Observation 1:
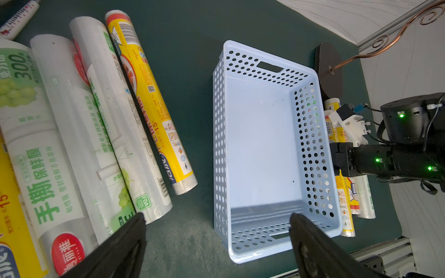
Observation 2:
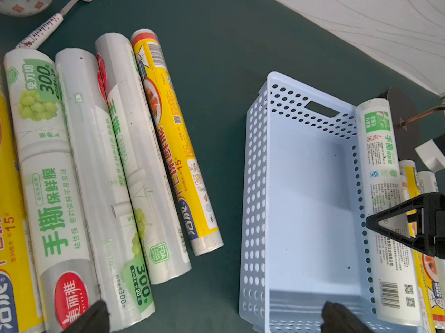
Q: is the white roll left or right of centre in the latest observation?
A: left
